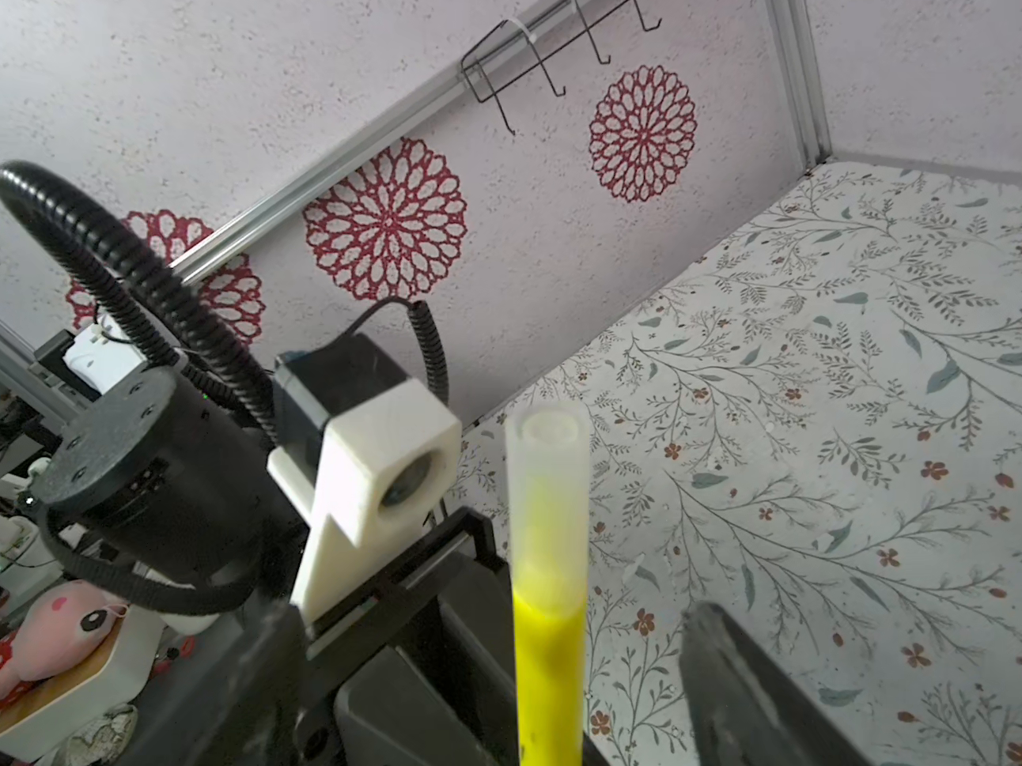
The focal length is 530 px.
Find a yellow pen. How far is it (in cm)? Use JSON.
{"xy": [550, 428], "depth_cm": 9.3}
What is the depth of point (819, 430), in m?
0.48
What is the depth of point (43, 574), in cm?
104.2
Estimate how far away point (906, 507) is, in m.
0.40
